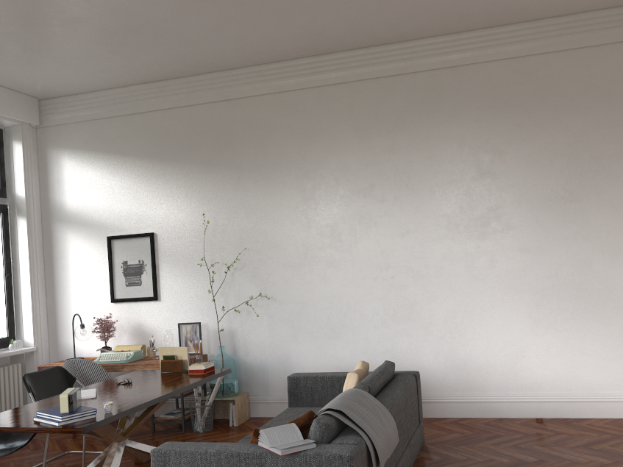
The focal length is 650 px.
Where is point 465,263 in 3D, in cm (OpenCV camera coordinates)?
(161, 31, 675)

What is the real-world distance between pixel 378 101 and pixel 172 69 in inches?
93.1

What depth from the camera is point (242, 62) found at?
7.36m

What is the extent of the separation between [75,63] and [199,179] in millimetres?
1805

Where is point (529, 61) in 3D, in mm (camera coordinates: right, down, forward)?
(2202, -1738, 6634)

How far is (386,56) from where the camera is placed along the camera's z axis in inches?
277

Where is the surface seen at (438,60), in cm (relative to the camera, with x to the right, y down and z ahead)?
(133, -181, 688)

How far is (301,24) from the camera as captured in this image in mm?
6354

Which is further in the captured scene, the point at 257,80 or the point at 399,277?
the point at 257,80

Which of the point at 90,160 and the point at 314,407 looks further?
the point at 90,160

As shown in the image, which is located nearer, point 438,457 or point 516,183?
point 438,457

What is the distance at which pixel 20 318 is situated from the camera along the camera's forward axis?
809cm

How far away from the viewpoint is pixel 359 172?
23.4 feet

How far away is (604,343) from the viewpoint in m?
6.33

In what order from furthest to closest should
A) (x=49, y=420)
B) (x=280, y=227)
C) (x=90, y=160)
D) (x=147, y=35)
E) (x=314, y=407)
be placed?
(x=90, y=160)
(x=280, y=227)
(x=147, y=35)
(x=314, y=407)
(x=49, y=420)

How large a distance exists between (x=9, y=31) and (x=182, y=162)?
2323 mm

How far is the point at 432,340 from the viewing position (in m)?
6.83

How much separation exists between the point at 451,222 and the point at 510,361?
1.54 m

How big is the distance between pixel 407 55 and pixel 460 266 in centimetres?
230

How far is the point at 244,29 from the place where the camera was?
6.40 metres

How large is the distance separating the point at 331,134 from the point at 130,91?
2.60 meters

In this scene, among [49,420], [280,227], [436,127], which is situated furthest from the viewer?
[280,227]

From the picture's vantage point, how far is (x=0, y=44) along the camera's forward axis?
6387 millimetres
